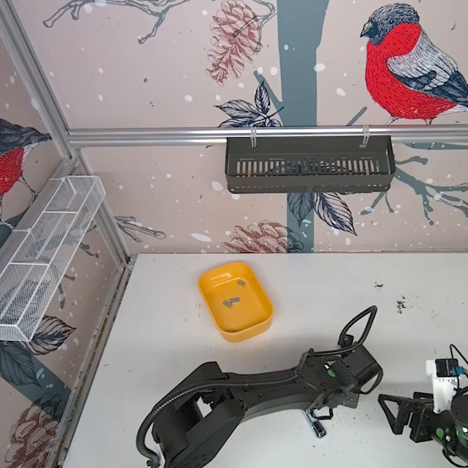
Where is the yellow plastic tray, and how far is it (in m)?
(241, 308), 1.102 m
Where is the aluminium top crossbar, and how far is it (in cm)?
(72, 131), 93.8 cm
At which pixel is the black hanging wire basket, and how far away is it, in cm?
(271, 164), 108.0 cm
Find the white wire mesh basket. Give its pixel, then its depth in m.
(37, 250), 0.813 m
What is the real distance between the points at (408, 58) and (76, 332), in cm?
106.3
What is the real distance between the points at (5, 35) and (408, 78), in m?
0.86
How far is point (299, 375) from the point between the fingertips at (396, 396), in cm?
25.4
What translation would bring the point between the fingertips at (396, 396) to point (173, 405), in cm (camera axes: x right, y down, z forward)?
-36.8, -5.5, -23.5
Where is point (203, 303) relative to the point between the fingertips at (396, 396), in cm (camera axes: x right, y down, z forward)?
-44.4, -16.8, 31.1
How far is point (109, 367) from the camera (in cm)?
98.5
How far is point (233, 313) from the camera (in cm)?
108.3
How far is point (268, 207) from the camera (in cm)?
114.4
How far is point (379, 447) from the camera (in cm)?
84.9
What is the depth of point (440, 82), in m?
0.88
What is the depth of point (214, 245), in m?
1.26
